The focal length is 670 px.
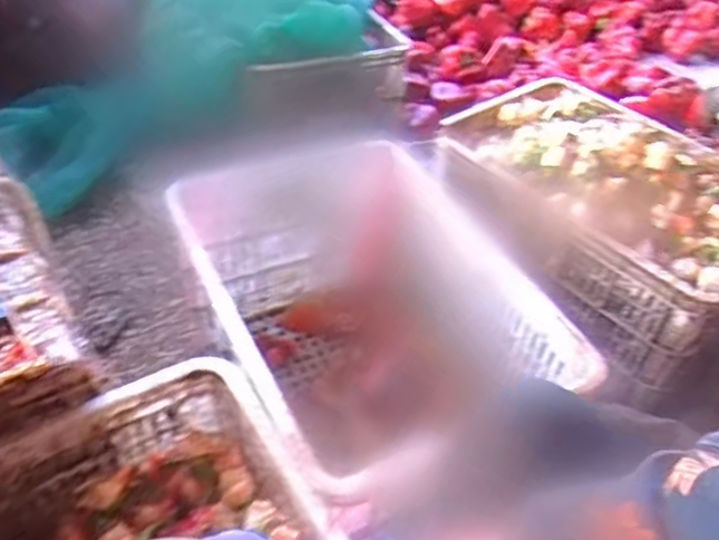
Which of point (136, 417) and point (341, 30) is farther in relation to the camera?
point (341, 30)

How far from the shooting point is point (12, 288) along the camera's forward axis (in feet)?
2.25

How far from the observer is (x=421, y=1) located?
1.91 metres

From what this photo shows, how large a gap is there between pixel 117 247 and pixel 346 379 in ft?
1.66

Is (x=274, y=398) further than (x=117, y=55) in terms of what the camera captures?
No

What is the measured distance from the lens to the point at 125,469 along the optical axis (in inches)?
27.71

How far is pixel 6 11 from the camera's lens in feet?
4.80

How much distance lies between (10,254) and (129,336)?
38.1cm

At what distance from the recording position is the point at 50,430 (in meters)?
0.64

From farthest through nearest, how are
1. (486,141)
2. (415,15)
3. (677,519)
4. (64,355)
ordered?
1. (415,15)
2. (486,141)
3. (64,355)
4. (677,519)

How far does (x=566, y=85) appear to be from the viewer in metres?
1.21

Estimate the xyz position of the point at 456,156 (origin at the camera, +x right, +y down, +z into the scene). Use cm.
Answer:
(15.3, -17.9, 104.9)

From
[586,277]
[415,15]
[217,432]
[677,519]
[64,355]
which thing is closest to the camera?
[677,519]

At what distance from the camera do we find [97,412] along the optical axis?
2.154 ft

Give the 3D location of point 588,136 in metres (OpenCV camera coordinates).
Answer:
(0.366, -0.214, 1.056)

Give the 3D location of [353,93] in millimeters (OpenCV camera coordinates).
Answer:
(-10, -341, 1292)

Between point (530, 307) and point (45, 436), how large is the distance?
541 mm

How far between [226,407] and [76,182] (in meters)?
0.88

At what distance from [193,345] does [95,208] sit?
1.352 ft

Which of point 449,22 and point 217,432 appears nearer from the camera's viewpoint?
point 217,432

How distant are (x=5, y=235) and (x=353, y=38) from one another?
73.2 centimetres

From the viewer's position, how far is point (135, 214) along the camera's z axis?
51.48 inches

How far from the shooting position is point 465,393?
96.4cm
